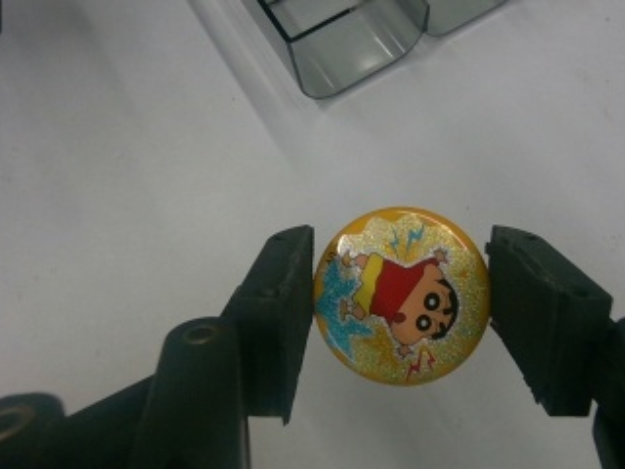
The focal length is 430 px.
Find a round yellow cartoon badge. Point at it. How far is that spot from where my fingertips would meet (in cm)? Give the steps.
Where the fingertips would meet: at (395, 266), depth ≈ 11.2 cm
Round yellow cartoon badge: at (401, 284), depth ≈ 8.7 cm
Forward = object depth - fingertip depth = 8.7 - 11.2 = -2.5 cm
Right of the fingertips ≈ -0.1 cm
Down from the fingertips ≈ 0.2 cm
Distance = sqrt(forward^2 + right^2 + down^2) = sqrt((-2.5)^2 + (-0.1)^2 + 0.2^2) = 2.5 cm
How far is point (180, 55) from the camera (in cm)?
19.6
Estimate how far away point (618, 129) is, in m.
0.174
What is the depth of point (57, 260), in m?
0.171
